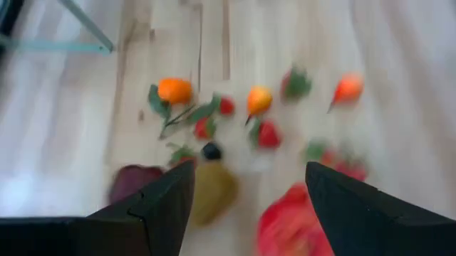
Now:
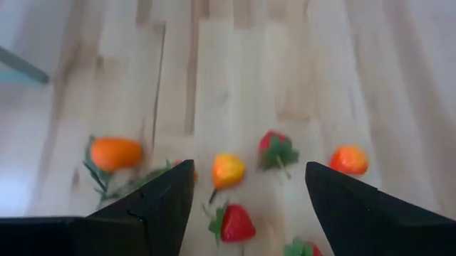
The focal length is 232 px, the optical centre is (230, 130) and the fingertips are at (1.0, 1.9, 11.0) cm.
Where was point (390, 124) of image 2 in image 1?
[380, 65]
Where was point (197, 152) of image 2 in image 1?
[233, 91]
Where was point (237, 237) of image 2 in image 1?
[268, 145]
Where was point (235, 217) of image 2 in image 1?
[266, 131]
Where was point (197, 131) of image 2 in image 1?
[232, 77]
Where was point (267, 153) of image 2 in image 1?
[288, 86]
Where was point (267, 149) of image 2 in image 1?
[288, 83]
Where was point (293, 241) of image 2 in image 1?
[310, 145]
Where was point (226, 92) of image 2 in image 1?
[253, 48]
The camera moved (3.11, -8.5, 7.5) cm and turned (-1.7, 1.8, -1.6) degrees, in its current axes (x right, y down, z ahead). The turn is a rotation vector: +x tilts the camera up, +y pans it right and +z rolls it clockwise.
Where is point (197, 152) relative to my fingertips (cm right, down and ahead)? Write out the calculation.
Match in image 1: (233, 91)
Lens distortion: small
With the camera's turn undone = (233, 91) rotated by (1.7, -1.8, 1.6) degrees = (227, 84)
Parallax in y = 84 - 152 = -68 px
Pixels from centre = 84 - 130 = -46 px
Depth = (focal length * move down - pixels from centre * move ahead) / parallax = (232 * (-8.5) - (-46) * 7.5) / (-68) = (-1972 - (-345)) / (-68) = -1627 / (-68) = 23.9 cm
Right of the camera = (x - centre x) * depth / focal length = (197 - 230) * 23.9 / 232 = -3.4 cm
Down from the camera = (y - centre y) * depth / focal length = (152 - 130) * 23.9 / 232 = 2.3 cm
From the fingertips = (right, down, depth) - fingertips = (-3.4, 2.3, 23.9) - (1.0, 1.9, 11.0) = (-4.4, 0.4, 12.9) cm
Between the fingers? no
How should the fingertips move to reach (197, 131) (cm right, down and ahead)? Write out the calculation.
Match in image 1: (232, 77)
Lens distortion: small
With the camera's turn undone = (232, 77) rotated by (1.7, -1.8, 1.6) degrees = (226, 70)
Parallax in y = 70 - 131 = -61 px
Pixels from centre = 70 - 130 = -60 px
Depth = (focal length * move down - pixels from centre * move ahead) / parallax = (232 * (-8.5) - (-60) * 7.5) / (-61) = (-1972 - (-450)) / (-61) = -1522 / (-61) = 25.0 cm
Right of the camera = (x - centre x) * depth / focal length = (197 - 230) * 25.0 / 232 = -3.6 cm
Down from the camera = (y - centre y) * depth / focal length = (131 - 130) * 25.0 / 232 = 0.1 cm
From the fingertips = (right, down, depth) - fingertips = (-3.6, 0.1, 25.0) - (1.0, 1.9, 11.0) = (-4.6, -1.8, 14.0) cm
Between the fingers? no
